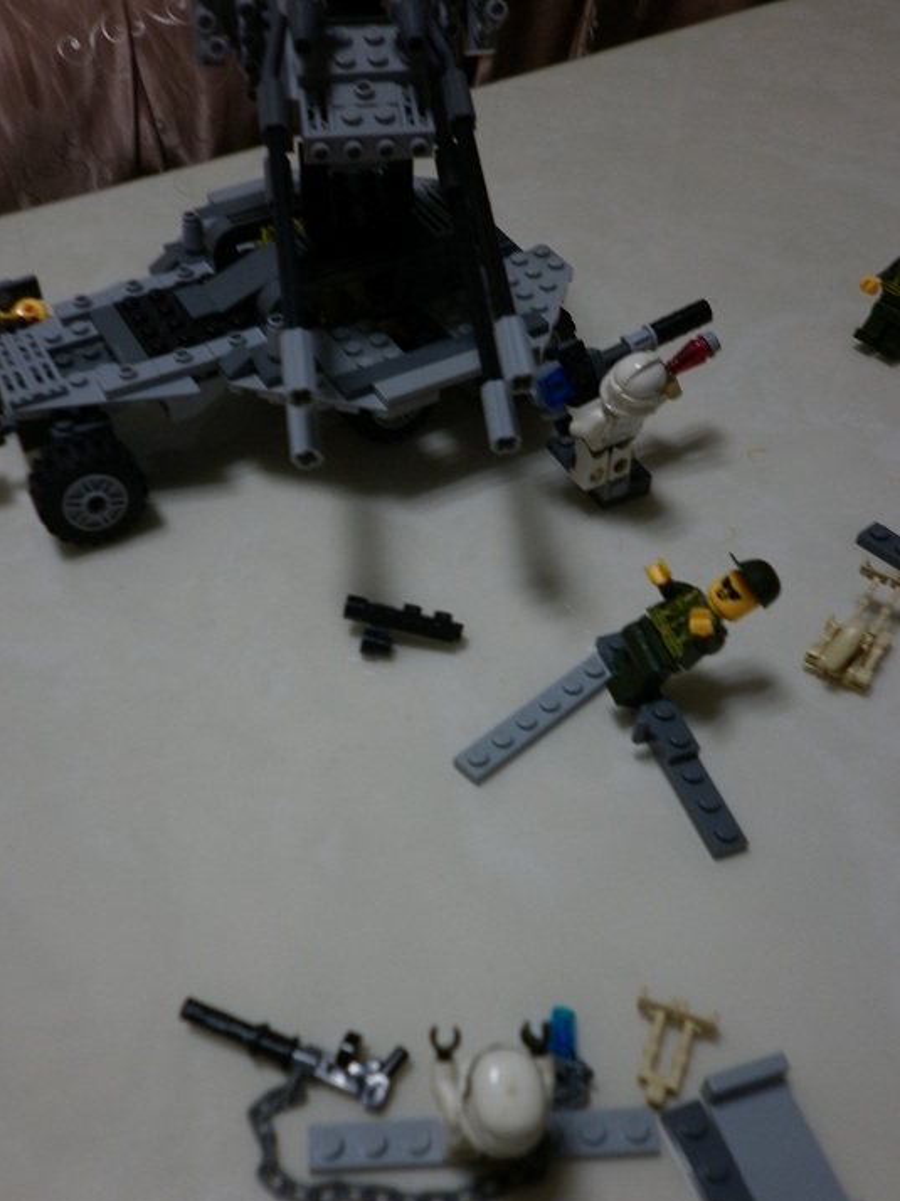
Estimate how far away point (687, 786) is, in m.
0.245
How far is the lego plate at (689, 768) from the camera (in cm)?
24.9
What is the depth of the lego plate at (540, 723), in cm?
26.6
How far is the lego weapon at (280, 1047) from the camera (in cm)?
21.6
